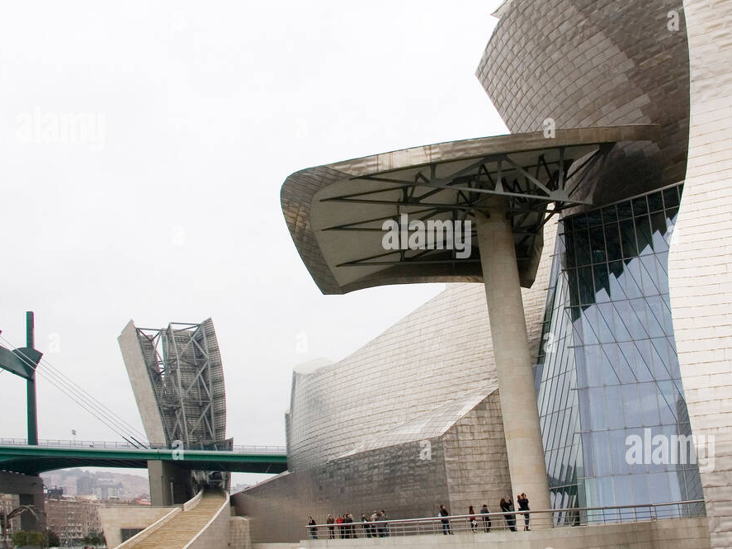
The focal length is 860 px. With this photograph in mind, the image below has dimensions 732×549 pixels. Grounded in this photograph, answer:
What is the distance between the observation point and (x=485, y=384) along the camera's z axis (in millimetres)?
28011

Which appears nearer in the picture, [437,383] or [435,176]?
[435,176]

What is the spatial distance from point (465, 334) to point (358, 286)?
5.70 meters

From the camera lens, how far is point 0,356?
63.5 meters

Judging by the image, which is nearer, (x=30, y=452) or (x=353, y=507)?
(x=353, y=507)

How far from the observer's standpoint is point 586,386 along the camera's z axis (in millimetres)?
22965

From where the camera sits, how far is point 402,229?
78.3 feet

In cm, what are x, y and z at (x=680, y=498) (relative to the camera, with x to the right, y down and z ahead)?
(742, 528, 1995)

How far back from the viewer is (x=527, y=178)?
20699 mm

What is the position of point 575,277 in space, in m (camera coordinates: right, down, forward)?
(6.08, 0.10, 24.73)

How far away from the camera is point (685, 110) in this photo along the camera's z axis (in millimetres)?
23208

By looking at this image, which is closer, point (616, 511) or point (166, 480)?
point (616, 511)

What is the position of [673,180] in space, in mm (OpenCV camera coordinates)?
(8697, -2660, 23901)

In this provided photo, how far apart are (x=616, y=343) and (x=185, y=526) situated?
28736 millimetres

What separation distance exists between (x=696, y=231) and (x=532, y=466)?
6.83 meters

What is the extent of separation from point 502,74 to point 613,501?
45.8ft

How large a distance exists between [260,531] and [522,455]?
28609 mm

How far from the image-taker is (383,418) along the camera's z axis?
33.1 m

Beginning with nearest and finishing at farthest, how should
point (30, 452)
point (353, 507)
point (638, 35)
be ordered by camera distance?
point (638, 35)
point (353, 507)
point (30, 452)

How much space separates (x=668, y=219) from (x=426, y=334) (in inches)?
481

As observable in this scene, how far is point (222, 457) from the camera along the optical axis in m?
62.8

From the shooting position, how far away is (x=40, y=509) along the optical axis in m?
69.3

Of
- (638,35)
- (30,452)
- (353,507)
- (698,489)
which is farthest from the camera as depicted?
(30,452)
